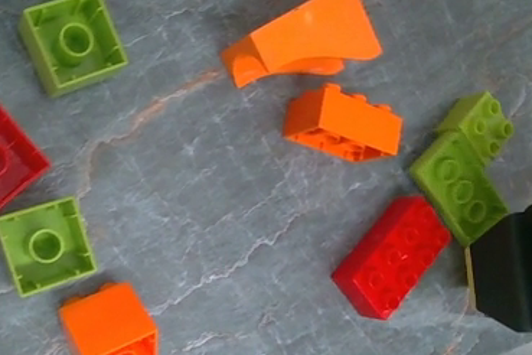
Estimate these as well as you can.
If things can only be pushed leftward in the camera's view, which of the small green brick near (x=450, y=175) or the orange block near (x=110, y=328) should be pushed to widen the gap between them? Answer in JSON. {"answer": "the orange block"}
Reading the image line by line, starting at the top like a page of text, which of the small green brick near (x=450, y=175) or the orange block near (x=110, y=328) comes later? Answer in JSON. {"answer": "the orange block"}
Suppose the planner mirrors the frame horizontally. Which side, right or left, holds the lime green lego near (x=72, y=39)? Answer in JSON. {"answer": "right"}
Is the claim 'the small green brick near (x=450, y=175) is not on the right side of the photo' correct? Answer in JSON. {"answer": "no"}
